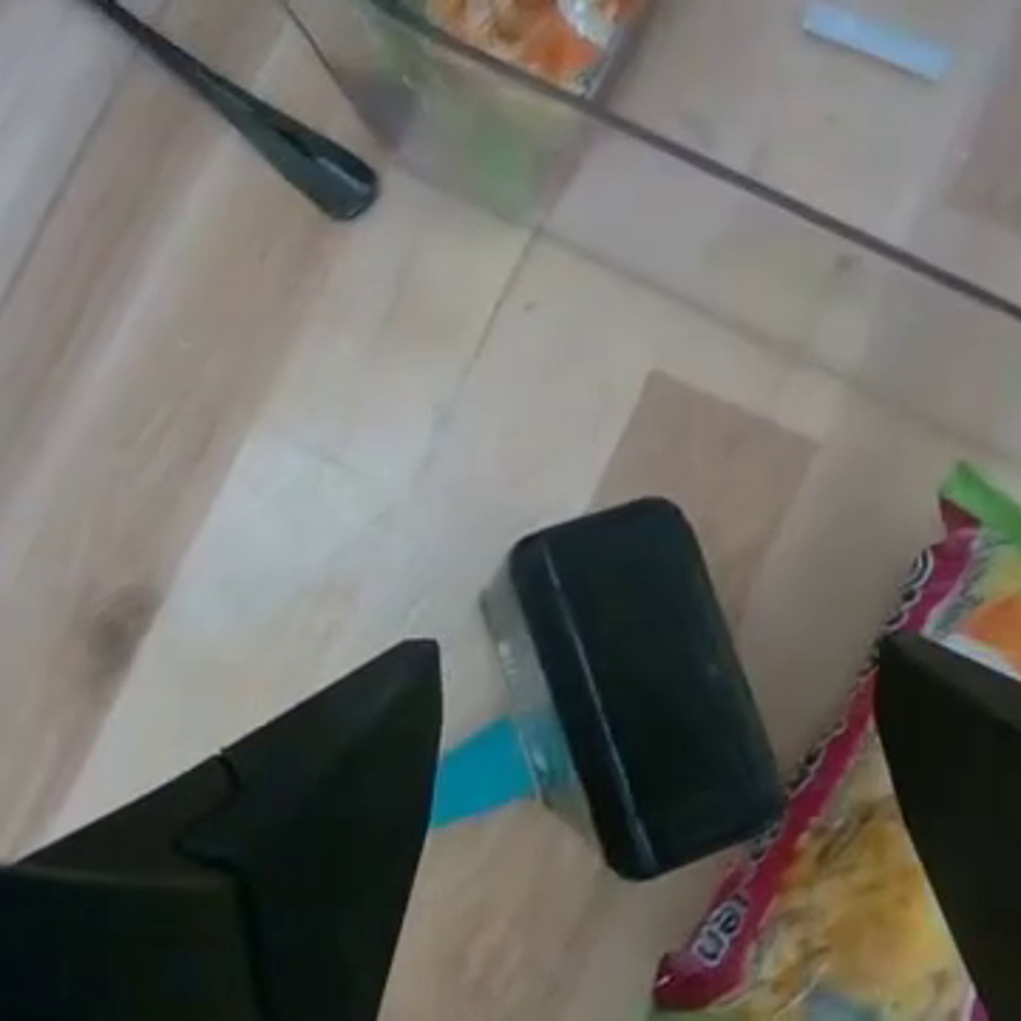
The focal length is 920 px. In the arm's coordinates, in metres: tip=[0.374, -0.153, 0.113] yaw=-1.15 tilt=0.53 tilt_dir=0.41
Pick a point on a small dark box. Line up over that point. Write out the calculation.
Small dark box: at (639, 682)
Going straight down, the gripper lands at: (652, 681)
Gap right in the picture ~ -0.002 m
Gap up in the picture ~ 0.000 m
Picture right, in the arm's axes = (cos(yaw), sin(yaw)) = (cos(-1.15), sin(-1.15)) = (0.408, -0.913)
Picture up, in the arm's axes = (-sin(yaw), cos(yaw)) = (0.913, 0.408)
Move = gap right * picture right + gap up * picture up = -0.002 * (0.408, -0.913) + 0.000 * (0.913, 0.408) = (-0.001, 0.002) m
New position = tip + move = (0.374, -0.153) + (-0.001, 0.002) = (0.373, -0.151) m
Distance to move = sqrt((-0.001)**2 + 0.002**2) = 0.002 m
Lined up to begin with (within 0.02 m)? 0.002 < 0.02, so yes
